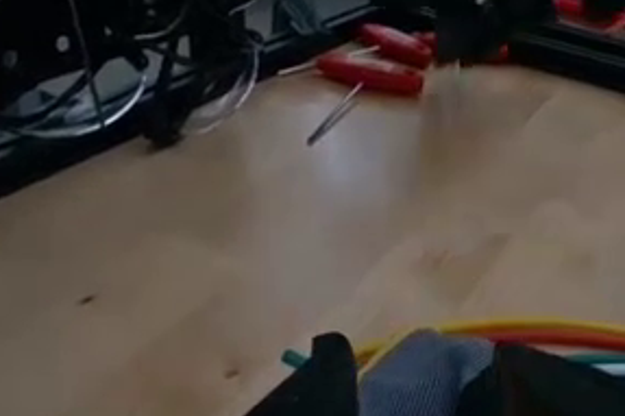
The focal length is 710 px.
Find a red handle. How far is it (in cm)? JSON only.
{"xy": [386, 77], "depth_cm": 48.9}
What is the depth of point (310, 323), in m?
0.284
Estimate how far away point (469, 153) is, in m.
0.428
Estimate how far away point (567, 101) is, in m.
0.518
